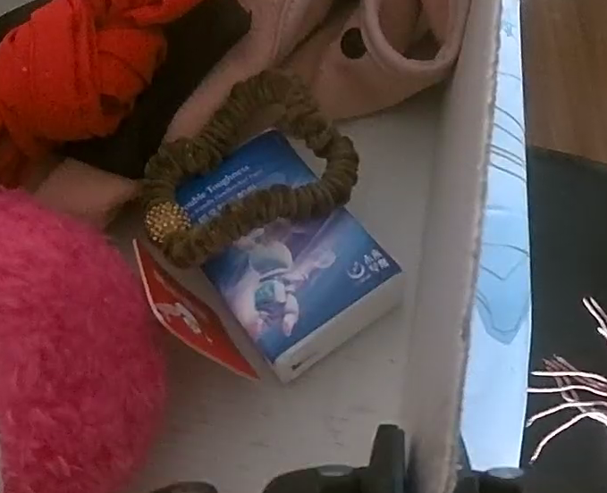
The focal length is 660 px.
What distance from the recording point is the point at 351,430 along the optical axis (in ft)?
0.695

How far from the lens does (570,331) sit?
0.549 meters

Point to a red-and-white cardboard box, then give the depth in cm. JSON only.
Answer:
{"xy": [471, 176], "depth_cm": 13.7}

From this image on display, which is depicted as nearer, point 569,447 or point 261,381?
point 261,381

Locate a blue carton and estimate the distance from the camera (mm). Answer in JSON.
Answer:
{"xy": [302, 258], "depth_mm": 212}

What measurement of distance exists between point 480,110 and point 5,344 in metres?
0.125

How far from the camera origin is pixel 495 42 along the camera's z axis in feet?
0.475

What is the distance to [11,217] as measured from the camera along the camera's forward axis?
0.561ft

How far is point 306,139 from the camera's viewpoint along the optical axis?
0.746ft

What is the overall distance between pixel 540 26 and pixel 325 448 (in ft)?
4.346

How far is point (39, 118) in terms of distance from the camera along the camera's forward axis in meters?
0.200

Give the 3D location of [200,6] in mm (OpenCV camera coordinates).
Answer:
(-36, -79, 211)

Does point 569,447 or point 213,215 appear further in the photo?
point 569,447

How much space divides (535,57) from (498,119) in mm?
1133

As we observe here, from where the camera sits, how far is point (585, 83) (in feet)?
4.033

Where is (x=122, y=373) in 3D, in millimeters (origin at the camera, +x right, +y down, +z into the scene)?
(-48, 33, 170)

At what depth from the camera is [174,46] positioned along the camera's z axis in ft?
0.713

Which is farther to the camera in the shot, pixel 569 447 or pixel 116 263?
pixel 569 447

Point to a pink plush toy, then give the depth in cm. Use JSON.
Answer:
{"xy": [23, 355], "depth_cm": 15.4}

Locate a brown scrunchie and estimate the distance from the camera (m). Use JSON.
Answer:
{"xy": [256, 186], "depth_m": 0.226}

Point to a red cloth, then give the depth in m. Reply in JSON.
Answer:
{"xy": [96, 33], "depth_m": 0.197}
